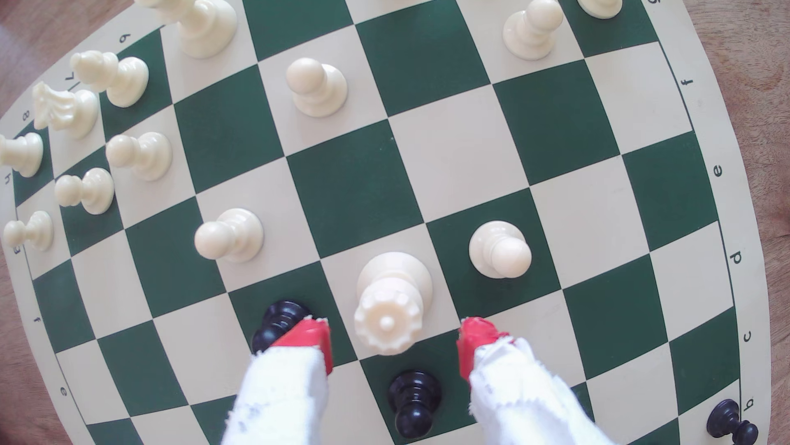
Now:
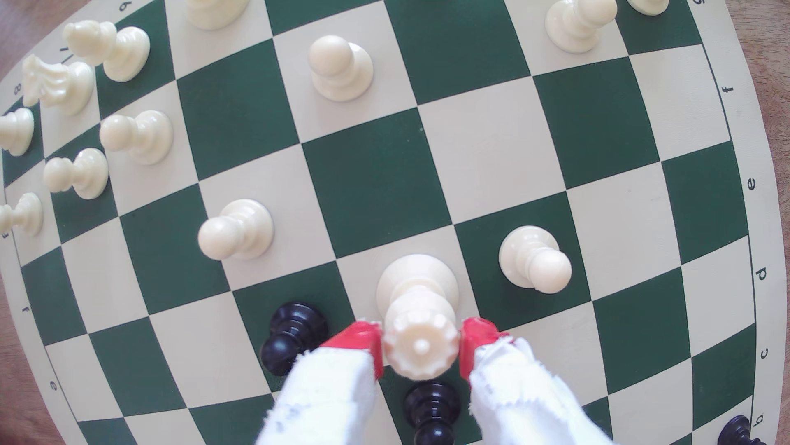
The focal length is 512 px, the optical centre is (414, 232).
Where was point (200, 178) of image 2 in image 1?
[197, 191]
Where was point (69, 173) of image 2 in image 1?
[78, 189]
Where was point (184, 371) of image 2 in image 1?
[186, 370]
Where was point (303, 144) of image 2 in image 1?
[287, 156]
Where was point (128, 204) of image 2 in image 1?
[133, 218]
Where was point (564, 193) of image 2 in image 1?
[528, 189]
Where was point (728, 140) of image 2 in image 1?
[690, 130]
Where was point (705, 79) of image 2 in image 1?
[663, 74]
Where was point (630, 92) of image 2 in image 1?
[587, 91]
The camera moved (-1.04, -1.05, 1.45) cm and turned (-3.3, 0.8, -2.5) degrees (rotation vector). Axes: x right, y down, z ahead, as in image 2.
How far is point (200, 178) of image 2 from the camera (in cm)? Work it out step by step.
Match in image 1: (197, 191)
Lens distortion: too large to triangulate
Estimated depth ≈ 15.3 cm
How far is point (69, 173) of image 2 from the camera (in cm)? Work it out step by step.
Match in image 1: (78, 189)
Lens distortion: too large to triangulate
Estimated depth ≈ 13.1 cm
